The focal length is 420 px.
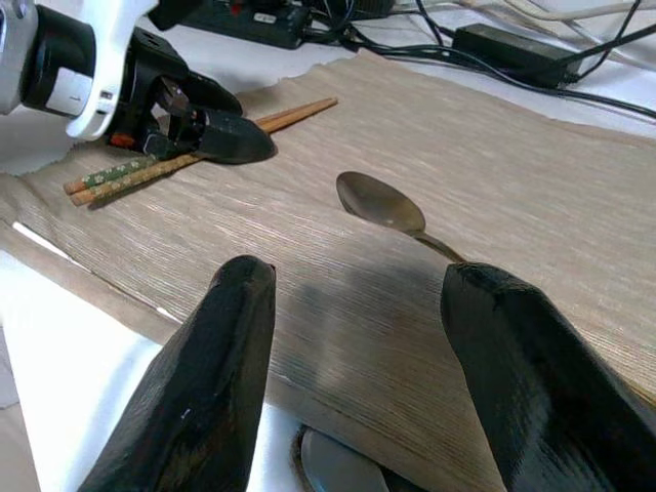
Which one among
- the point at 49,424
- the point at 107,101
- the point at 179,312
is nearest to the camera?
the point at 49,424

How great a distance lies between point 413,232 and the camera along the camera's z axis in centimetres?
22.0

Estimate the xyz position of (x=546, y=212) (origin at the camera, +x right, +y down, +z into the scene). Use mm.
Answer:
(136, -17, 251)

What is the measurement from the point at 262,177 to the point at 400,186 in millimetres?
86

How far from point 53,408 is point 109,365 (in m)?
0.021

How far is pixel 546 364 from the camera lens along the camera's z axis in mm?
61

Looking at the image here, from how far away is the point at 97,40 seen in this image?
0.199 m

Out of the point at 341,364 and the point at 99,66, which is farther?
the point at 99,66

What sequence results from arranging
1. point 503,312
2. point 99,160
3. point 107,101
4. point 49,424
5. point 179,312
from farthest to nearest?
point 99,160 > point 107,101 > point 179,312 > point 49,424 > point 503,312

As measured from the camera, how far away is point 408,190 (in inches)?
10.13

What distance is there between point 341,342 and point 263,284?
86 mm

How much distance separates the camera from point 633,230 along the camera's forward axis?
0.243 m

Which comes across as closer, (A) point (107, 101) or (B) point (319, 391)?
(B) point (319, 391)

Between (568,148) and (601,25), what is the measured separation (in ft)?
0.599

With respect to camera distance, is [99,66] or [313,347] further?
[99,66]

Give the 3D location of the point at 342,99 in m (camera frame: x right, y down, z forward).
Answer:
(0.014, -0.121, 0.355)

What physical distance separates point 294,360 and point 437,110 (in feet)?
0.913

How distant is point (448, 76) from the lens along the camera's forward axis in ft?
1.425

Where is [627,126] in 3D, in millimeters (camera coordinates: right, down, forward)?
(280, -105, 377)

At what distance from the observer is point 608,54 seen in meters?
0.392

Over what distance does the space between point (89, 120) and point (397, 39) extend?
397 mm

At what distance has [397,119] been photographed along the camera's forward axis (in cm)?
33.6

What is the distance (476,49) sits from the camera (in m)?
0.459
